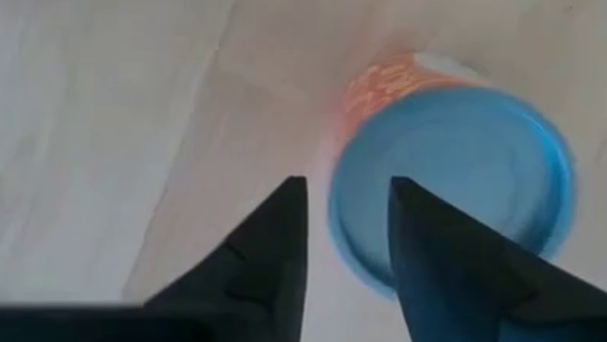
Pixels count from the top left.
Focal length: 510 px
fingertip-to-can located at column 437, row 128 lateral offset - Right: 3 cm.
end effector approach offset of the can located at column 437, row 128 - 3 cm.
